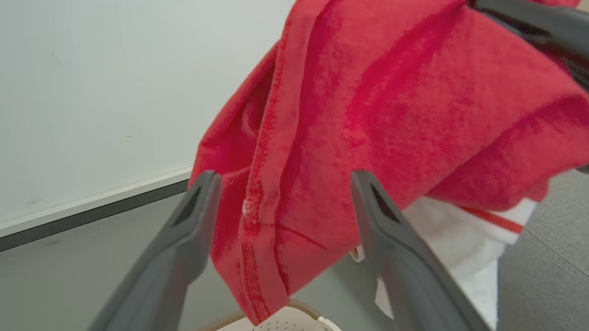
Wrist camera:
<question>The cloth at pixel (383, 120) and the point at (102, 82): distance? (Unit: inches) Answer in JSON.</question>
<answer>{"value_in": 23}</answer>
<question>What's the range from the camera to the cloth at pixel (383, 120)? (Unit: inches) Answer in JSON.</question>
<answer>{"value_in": 5}</answer>
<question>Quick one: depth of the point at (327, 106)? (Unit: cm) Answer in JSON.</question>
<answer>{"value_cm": 13}</answer>
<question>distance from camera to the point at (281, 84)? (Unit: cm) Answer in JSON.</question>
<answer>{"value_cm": 13}</answer>
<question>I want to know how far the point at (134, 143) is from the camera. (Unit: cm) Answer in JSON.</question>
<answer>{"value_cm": 66}</answer>
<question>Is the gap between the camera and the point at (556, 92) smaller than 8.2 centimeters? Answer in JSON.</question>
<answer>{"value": false}</answer>
